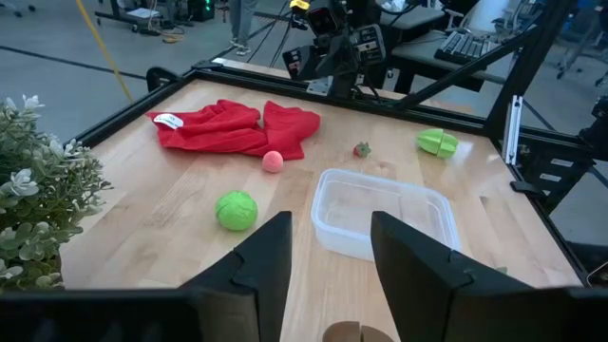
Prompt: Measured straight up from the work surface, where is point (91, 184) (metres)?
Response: It's 0.128 m up.

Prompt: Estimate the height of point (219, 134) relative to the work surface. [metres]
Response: It's 0.024 m up.

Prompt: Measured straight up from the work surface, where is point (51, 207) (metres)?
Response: It's 0.144 m up.

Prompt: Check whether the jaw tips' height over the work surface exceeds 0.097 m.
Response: Yes

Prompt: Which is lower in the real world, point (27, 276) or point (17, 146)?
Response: It's point (27, 276).

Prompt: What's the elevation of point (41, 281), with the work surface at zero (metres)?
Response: Its height is 0.125 m.

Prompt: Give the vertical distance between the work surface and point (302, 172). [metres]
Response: It's 0.000 m up.

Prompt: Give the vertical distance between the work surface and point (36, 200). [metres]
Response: It's 0.154 m up.

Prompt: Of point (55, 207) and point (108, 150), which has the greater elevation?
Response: Point (55, 207) is higher.

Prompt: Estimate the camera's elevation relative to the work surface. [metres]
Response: It's 0.299 m up.

